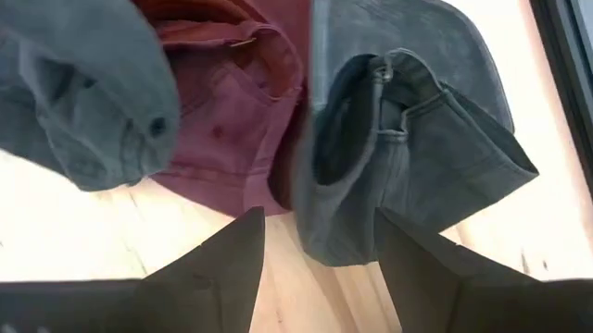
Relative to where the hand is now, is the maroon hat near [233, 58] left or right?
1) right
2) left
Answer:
2
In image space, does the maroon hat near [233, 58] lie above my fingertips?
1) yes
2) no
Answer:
1
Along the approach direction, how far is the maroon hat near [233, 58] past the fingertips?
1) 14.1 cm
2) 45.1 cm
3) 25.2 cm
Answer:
1
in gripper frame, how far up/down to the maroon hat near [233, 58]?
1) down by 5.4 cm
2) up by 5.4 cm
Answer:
2
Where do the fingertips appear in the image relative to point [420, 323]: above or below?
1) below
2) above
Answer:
2
